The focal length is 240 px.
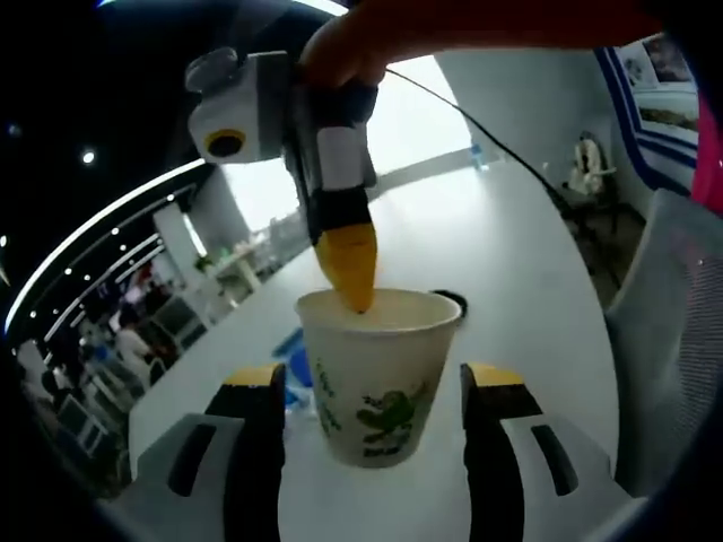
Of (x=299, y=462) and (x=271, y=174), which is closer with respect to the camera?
(x=299, y=462)

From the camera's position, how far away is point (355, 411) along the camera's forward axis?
8.0 cm

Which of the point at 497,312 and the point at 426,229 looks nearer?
the point at 497,312

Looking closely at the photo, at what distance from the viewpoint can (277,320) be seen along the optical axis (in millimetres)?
649

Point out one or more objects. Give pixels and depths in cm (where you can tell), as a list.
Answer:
- white paper cup (382,350): 7.2 cm
- grey chair (667,338)
- white table (508,237): 51.0 cm

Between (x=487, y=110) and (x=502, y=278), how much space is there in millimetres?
1919

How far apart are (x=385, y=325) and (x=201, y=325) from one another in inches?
91.66

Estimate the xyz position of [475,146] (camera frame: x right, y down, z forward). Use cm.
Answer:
(72.4, -82.7, 142.3)

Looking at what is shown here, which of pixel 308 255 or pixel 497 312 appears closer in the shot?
pixel 497 312

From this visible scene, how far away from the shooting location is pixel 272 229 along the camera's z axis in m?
2.54

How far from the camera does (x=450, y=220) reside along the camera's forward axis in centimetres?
77.5

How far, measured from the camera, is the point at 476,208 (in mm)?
777

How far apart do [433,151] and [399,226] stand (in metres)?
1.48

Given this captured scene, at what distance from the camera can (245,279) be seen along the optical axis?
3.51 meters

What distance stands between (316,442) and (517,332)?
1.033ft

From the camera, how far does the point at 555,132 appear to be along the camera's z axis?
4.413 feet

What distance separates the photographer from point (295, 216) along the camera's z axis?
8.964 ft

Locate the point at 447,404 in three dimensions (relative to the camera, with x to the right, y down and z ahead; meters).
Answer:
(0.091, 0.168, 0.241)
